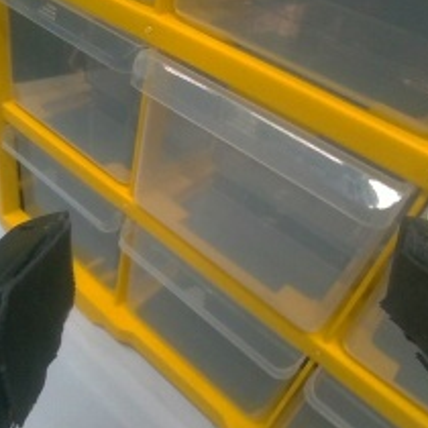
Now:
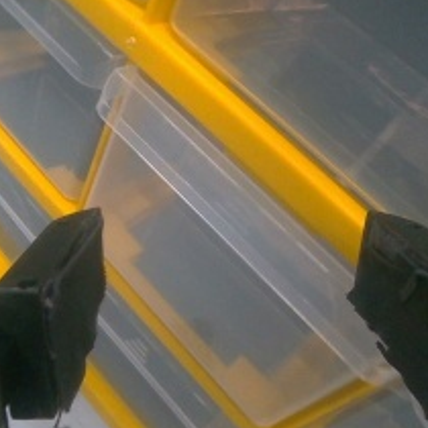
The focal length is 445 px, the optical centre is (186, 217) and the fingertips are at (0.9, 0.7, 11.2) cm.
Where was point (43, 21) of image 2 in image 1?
[85, 38]
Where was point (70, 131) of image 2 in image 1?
[118, 140]
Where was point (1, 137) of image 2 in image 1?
[64, 150]
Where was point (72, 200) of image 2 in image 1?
[125, 184]
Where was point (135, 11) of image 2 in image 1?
[147, 8]
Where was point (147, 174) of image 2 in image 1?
[184, 152]
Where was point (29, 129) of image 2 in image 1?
[85, 136]
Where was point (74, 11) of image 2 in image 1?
[105, 23]
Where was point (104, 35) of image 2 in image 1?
[129, 32]
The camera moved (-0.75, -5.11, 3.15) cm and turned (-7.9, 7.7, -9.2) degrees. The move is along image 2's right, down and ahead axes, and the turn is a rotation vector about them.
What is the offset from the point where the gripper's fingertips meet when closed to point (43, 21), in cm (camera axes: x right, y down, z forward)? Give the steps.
In image 1: (85, 38)
Lens distortion: small
With the camera's turn undone = (85, 38) rotated by (7.9, -7.7, 9.2) degrees = (49, -68)
Shift in y = -68 - 21 = -89 px
Pixels from centre = -68 - 217 = -285 px
Depth = (focal length · move down - pixels from centre · move ahead) / shift = (445 · (-5.11) - (-285) · 3.15) / (-89) = (-2273.95 - (-897.75)) / (-89) = -1376.2 / (-89) = 15.5 cm
Right of the camera = (x - centre x) · depth / focal length = (43 - 186) · 15.5 / 445 = -5.0 cm
Down from the camera = (y - centre y) · depth / focal length = (21 - 217) · 15.5 / 445 = -6.8 cm
From the fingertips = (right, down, depth) - fingertips = (-5.0, -6.8, 15.5) - (0.9, 0.7, 11.2) = (-5.9, -7.5, 4.3) cm
Between the fingers? no
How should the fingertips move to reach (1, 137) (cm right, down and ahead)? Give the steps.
In image 1: (64, 150)
Lens distortion: small
With the camera's turn undone = (64, 150) rotated by (7.9, -7.7, 9.2) degrees = (10, 55)
Shift in y = 55 - 137 = -82 px
Pixels from centre = 55 - 217 = -162 px
Depth = (focal length · move down - pixels from centre · move ahead) / shift = (445 · (-5.11) - (-162) · 3.15) / (-82) = (-2273.95 - (-510.3)) / (-82) = -1763.65 / (-82) = 21.5 cm
Right of the camera = (x - centre x) · depth / focal length = (1 - 186) · 21.5 / 445 = -8.9 cm
Down from the camera = (y - centre y) · depth / focal length = (137 - 217) · 21.5 / 445 = -3.9 cm
From the fingertips = (right, down, depth) - fingertips = (-8.9, -3.9, 21.5) - (0.9, 0.7, 11.2) = (-9.8, -4.6, 10.3) cm
Between the fingers? no
